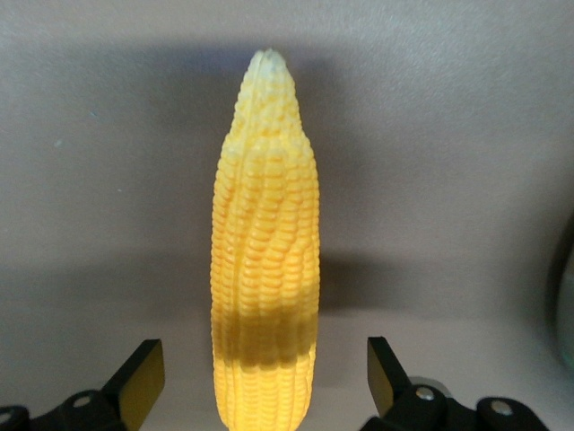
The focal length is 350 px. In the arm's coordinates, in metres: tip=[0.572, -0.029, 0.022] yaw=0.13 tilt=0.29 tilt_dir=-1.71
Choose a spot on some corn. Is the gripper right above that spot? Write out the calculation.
Corn: pixel (265, 260)
Going straight down, the gripper lands at: (266, 343)
Offset right in the image: about 0.004 m
Offset up in the image: about 0.054 m
Image right, in the arm's axes = (cos(yaw), sin(yaw)) = (cos(0.13), sin(0.13)) = (0.992, 0.130)
Image up, in the arm's axes = (-sin(yaw), cos(yaw)) = (-0.130, 0.992)
Move = offset right * image right + offset up * image up = 0.004 * (0.992, 0.130) + 0.054 * (-0.130, 0.992) = (-0.003, 0.054) m
Goal = tip + move = (0.572, -0.029) + (-0.003, 0.054) = (0.569, 0.025) m
Distance to move = sqrt((-0.003)^2 + 0.054^2) = 0.054 m
Lined up (within 0.02 m)? 0.054 >= 0.02, so no
